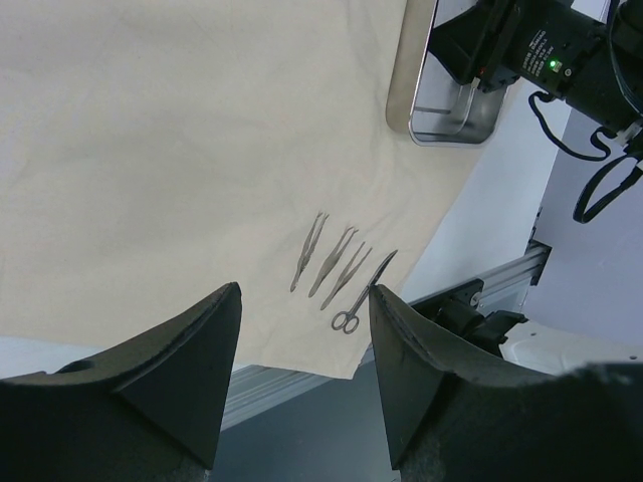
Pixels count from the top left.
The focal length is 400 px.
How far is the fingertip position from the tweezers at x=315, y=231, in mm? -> ~296 mm
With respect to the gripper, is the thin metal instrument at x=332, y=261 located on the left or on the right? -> right
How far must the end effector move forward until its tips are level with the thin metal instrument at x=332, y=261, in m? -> ~0.21 m
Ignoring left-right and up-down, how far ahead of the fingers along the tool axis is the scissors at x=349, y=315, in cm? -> ~19 cm
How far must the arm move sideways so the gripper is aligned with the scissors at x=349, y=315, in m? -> 0.04 m to the right
